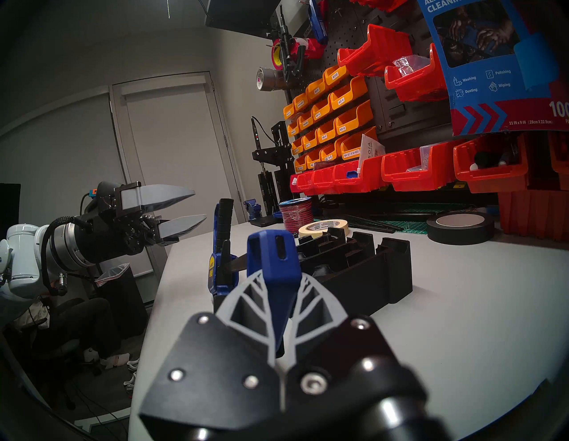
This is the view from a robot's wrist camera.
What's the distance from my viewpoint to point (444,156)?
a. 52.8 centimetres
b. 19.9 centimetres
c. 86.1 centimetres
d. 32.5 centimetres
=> d
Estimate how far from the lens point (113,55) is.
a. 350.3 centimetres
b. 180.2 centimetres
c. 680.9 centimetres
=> b
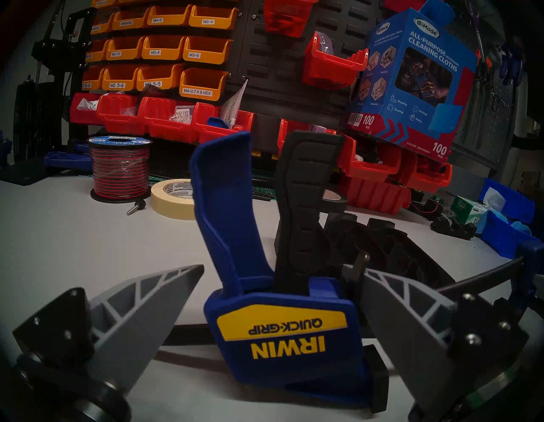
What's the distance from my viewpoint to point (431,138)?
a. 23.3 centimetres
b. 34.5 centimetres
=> b
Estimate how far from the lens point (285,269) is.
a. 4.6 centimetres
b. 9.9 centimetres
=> b
